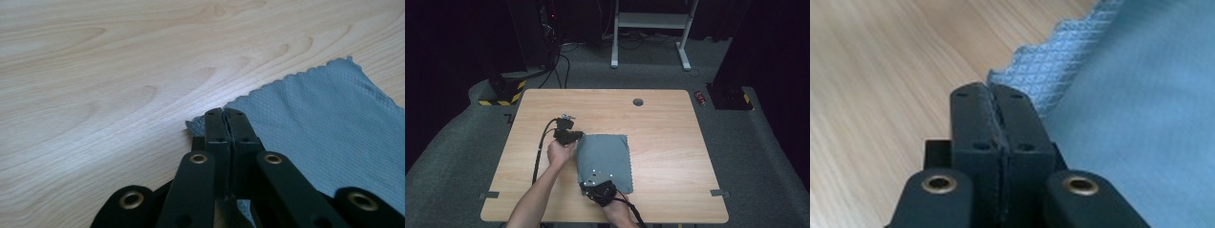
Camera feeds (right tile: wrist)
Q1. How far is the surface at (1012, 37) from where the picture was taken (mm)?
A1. 188 mm.

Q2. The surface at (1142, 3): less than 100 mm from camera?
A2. No.

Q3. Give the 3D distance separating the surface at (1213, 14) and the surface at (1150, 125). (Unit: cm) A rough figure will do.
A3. 7 cm.

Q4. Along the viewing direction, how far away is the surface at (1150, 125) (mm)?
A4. 170 mm.

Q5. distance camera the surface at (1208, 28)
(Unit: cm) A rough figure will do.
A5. 20 cm.

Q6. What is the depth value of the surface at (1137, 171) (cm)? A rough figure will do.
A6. 16 cm.

